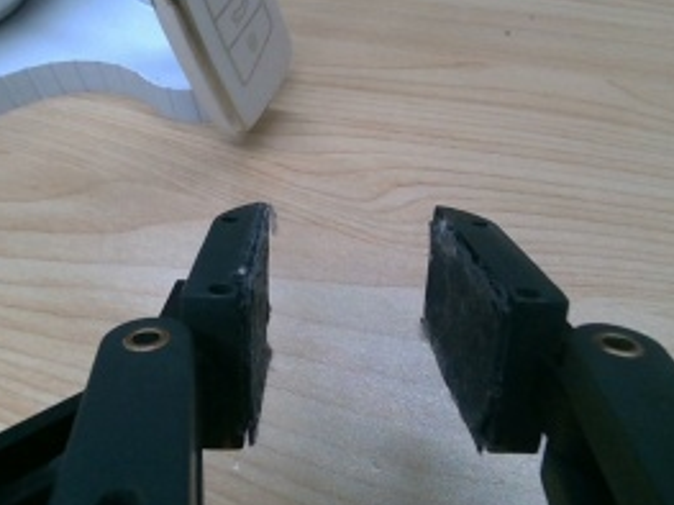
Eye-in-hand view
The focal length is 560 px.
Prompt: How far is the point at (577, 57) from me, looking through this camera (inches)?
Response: 8.4 inches.

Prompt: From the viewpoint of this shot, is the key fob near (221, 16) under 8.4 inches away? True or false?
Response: True.

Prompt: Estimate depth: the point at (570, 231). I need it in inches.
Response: 6.6 inches.

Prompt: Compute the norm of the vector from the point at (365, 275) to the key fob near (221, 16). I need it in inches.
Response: 3.4 inches.

